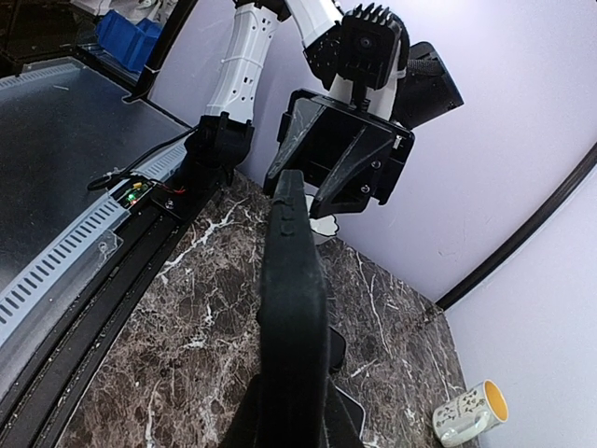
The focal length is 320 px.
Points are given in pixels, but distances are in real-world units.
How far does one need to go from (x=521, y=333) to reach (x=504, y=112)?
52.9cm

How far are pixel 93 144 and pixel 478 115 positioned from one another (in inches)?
31.19

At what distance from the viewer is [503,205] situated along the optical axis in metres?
0.725

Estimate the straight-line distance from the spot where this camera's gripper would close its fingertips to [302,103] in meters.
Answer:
0.182

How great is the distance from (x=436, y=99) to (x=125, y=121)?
1.852 feet

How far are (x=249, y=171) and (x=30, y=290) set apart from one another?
568 mm

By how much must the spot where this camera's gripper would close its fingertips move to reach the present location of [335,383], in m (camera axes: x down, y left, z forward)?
(0.175, -0.065, 0.325)

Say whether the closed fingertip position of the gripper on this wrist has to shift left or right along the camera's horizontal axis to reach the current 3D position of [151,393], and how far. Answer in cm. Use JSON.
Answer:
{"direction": "left", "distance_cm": 13.7}

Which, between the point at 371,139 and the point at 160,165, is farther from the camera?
the point at 160,165

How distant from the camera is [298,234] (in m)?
0.071

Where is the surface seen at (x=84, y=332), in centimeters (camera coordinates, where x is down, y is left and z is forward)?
(10.9, 20.8, 26.5)

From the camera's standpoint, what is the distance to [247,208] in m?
0.608

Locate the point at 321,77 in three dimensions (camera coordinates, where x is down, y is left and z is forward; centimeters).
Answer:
(-15.4, -3.3, 30.8)

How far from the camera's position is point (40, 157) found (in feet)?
1.197

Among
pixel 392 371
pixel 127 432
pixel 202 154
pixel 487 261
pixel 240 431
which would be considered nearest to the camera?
pixel 240 431

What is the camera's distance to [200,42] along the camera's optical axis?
0.610 m

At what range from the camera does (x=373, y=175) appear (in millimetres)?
220

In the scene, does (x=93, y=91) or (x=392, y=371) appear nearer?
(x=392, y=371)

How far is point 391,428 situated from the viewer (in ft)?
1.329

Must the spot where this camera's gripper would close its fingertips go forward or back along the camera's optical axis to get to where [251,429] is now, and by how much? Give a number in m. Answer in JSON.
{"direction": "back", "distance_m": 0.030}

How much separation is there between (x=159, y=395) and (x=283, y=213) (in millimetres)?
284

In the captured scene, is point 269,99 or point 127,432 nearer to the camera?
point 127,432

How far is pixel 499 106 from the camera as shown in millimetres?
603

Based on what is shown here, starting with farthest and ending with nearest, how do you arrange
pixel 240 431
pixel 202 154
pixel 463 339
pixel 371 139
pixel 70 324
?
pixel 463 339, pixel 202 154, pixel 70 324, pixel 371 139, pixel 240 431

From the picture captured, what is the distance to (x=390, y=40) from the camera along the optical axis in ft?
0.530

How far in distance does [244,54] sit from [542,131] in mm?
729

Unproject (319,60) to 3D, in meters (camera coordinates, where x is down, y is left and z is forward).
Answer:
(-0.175, -0.032, 0.309)
